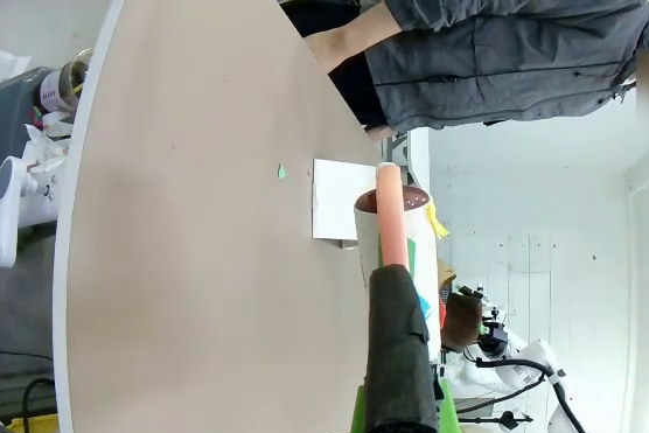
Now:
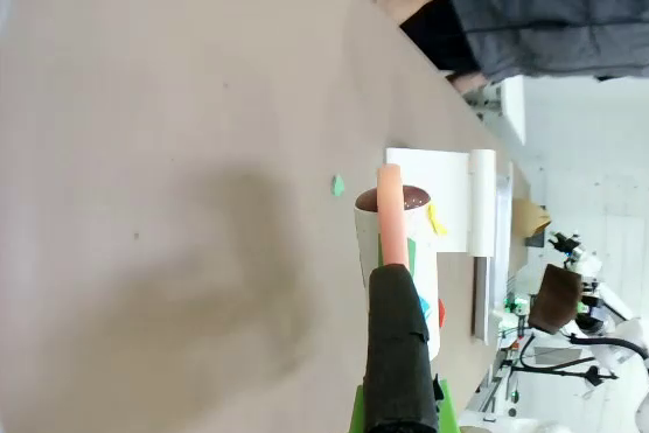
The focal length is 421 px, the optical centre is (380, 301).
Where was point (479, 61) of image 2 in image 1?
[385, 112]
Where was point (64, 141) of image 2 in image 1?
[147, 81]
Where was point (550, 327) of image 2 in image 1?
[455, 346]
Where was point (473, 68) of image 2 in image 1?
[381, 121]
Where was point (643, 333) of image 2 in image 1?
[546, 353]
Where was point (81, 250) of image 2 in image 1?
[145, 145]
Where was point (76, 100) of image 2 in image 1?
[155, 62]
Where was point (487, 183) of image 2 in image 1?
hidden
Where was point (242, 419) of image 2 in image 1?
[215, 312]
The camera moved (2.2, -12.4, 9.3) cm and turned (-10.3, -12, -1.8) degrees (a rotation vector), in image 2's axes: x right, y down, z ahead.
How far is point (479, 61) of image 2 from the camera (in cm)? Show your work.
Match in image 1: (385, 112)
Lens distortion: too large to triangulate
Depth by eye: about 61.3 cm
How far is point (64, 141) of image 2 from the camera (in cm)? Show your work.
Match in image 1: (147, 81)
Lens distortion: too large to triangulate
Depth by eye: about 12.3 cm
